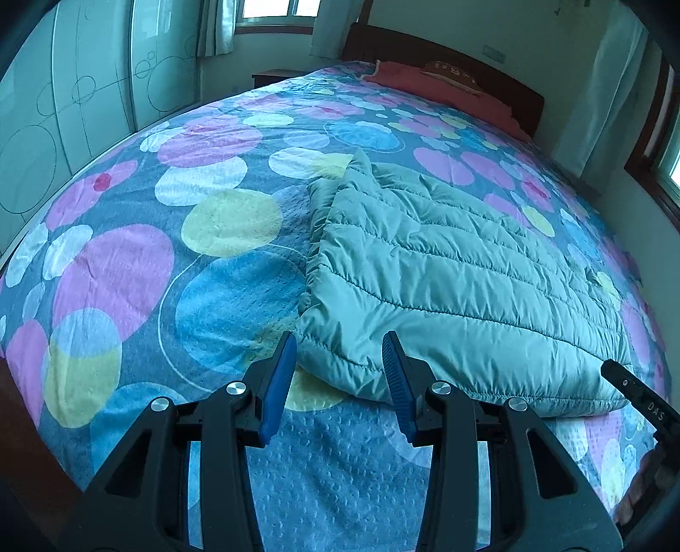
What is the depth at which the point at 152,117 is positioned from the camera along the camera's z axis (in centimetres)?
138.2

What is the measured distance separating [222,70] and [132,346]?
245.8 centimetres

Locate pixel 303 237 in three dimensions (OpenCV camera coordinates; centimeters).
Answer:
(-3.7, -3.7, 25.4)

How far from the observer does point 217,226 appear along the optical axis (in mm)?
237

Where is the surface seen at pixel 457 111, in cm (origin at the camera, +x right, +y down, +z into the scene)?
(60.4, -84.2, 105.8)

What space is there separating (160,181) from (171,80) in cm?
213.2

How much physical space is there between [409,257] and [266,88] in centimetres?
80.5

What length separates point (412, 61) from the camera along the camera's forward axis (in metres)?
1.250

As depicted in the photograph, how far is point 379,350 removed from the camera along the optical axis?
157mm

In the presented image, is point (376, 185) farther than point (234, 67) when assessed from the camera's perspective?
No

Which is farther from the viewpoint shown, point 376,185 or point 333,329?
point 376,185

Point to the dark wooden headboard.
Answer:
(446,54)

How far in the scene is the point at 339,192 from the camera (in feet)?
0.768

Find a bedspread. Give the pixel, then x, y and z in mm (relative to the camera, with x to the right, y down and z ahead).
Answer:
(222,297), at (-94, 18, 193)

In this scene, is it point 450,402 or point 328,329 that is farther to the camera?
point 328,329

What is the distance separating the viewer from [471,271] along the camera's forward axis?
0.622 ft

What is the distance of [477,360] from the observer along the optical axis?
147mm

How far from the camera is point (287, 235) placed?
25.1cm

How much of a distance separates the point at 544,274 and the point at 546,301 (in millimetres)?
45
